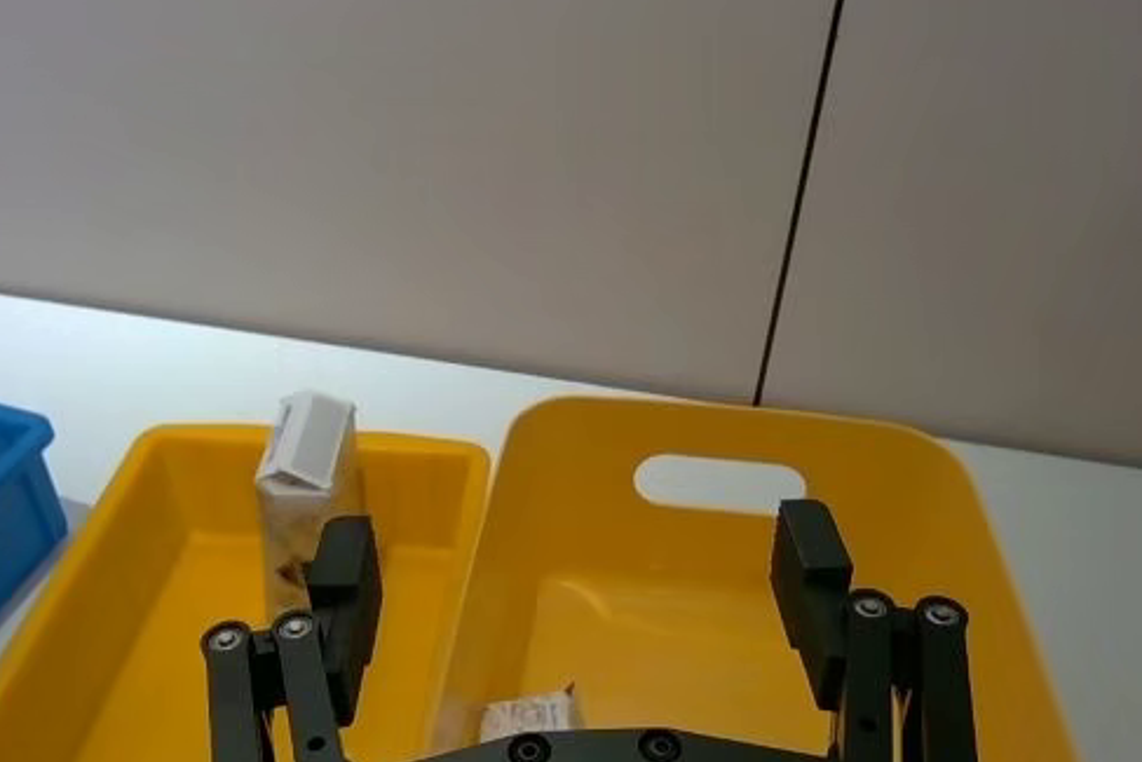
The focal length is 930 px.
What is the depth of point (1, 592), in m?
0.47
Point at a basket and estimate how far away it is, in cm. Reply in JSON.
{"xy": [889, 516], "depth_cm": 44.2}
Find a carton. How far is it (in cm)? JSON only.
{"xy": [533, 713], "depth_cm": 35.4}
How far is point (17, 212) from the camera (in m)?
0.67
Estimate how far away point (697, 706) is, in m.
0.44
